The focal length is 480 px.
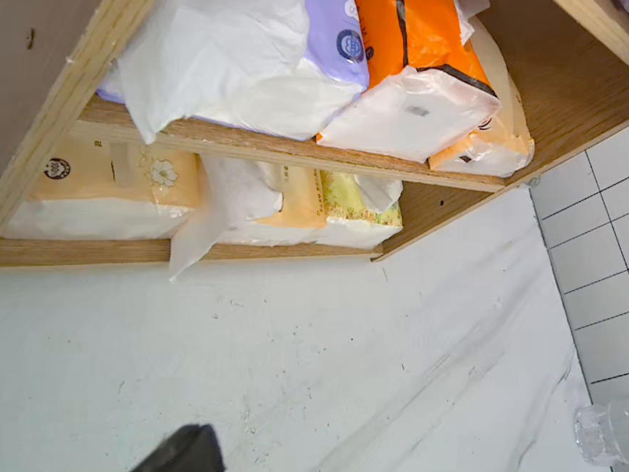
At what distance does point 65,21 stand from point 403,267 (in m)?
0.420

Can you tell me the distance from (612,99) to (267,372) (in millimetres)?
323

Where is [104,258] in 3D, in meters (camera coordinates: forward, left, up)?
(0.343, 0.124, -0.010)

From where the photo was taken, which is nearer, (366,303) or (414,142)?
(414,142)

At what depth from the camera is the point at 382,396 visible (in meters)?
0.462

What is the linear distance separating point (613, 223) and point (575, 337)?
0.195 meters

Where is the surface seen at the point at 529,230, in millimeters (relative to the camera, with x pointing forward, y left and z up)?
(763, -361, 5)

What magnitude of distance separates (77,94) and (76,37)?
24 mm

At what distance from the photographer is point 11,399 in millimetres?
315

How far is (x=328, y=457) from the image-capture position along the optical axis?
1.352ft

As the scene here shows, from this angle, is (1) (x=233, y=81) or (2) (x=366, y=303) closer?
(1) (x=233, y=81)

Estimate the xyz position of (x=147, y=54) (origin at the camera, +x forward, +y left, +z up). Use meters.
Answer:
(0.156, 0.048, 0.052)

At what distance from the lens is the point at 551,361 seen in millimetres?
668

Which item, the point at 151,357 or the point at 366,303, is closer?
the point at 151,357

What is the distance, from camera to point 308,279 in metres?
0.456

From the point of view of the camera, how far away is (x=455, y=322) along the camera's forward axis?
0.563 metres

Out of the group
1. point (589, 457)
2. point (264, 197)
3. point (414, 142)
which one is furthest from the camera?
point (589, 457)

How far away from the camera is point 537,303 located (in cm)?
69.8

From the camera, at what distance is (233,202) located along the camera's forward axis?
319 mm

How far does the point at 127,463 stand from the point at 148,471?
26.8cm

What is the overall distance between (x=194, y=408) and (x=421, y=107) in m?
0.244

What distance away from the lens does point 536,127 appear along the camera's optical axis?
0.358 m

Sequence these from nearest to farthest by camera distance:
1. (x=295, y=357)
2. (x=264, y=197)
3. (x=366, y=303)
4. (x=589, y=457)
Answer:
(x=264, y=197)
(x=295, y=357)
(x=366, y=303)
(x=589, y=457)
